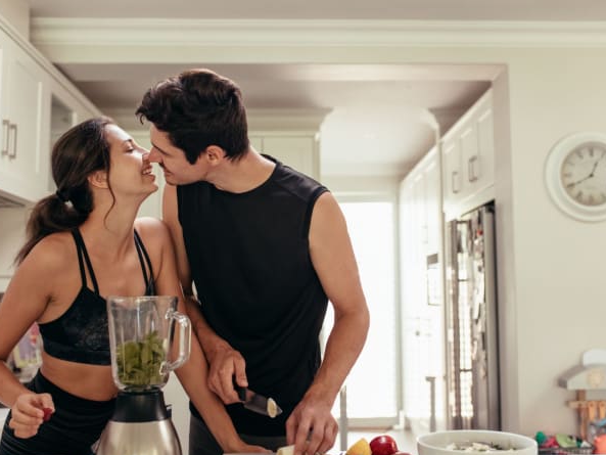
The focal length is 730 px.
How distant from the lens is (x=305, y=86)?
4.64 metres

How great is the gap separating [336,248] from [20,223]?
2.40m

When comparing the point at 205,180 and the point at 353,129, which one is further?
the point at 353,129

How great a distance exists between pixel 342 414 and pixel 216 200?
2.60 metres

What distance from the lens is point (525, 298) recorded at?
3661 millimetres

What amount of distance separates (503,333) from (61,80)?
267cm

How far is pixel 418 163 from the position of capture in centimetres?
691

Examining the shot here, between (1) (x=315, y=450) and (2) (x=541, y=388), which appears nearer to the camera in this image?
(1) (x=315, y=450)

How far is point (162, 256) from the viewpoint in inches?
64.8

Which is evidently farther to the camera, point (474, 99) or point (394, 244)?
point (394, 244)

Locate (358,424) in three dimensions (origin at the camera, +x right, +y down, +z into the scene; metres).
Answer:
(0.55, 1.98, 7.28)

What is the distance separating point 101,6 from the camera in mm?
3536

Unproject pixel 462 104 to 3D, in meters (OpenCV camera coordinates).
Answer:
(1.12, -0.86, 5.09)

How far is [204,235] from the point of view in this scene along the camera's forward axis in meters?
1.62

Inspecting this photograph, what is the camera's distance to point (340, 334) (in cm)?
157

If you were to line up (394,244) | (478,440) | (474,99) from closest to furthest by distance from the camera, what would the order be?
1. (478,440)
2. (474,99)
3. (394,244)

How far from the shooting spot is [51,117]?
4020 mm

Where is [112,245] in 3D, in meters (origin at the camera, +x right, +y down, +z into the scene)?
(-0.41, 0.04, 1.59)

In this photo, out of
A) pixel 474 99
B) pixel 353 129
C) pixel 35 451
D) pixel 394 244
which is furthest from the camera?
pixel 394 244

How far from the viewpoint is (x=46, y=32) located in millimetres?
3714

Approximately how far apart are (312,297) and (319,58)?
238 centimetres

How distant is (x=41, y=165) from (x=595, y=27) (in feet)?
9.36

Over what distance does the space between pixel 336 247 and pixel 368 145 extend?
16.4ft
